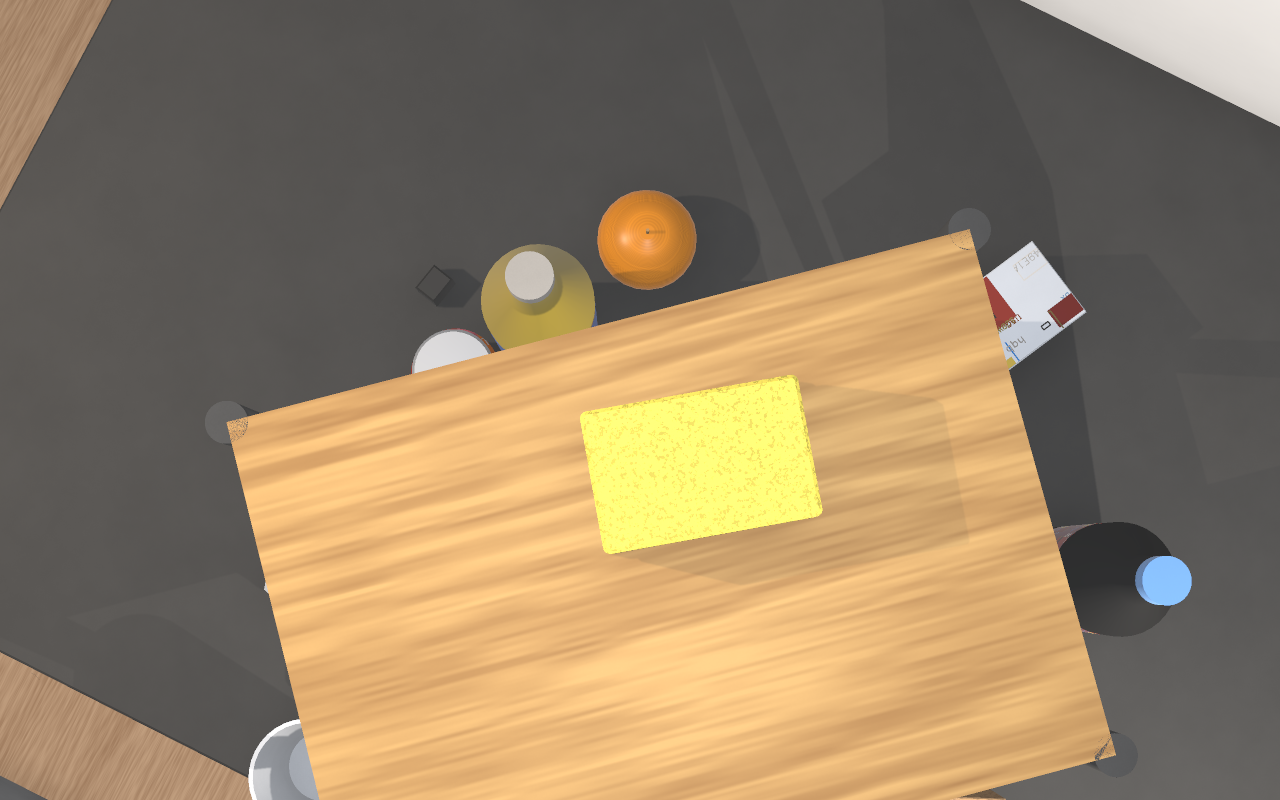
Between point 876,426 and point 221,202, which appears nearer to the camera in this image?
point 876,426

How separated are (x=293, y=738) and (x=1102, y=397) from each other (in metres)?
0.66

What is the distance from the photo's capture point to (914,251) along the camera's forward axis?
3.279 feet

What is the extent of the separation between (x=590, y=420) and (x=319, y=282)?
0.61 metres

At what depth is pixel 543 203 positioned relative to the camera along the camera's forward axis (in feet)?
5.01

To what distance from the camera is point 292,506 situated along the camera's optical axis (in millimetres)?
987

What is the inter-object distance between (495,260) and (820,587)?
1.993 feet

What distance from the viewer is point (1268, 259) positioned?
1528 millimetres

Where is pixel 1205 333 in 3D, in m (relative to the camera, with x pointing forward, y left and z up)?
(1.522, -0.432, 0.051)

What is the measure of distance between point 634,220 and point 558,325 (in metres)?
0.18

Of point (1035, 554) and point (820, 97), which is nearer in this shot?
point (1035, 554)

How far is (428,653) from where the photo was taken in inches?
38.64

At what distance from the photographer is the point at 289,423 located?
0.99m

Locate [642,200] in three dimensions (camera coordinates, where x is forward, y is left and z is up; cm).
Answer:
(146.7, -0.2, 14.7)

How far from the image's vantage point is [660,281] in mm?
1474

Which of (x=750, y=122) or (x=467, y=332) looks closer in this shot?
(x=467, y=332)

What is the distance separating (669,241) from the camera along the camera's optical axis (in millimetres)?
1459

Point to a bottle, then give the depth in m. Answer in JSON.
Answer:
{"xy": [536, 296], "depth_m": 1.218}
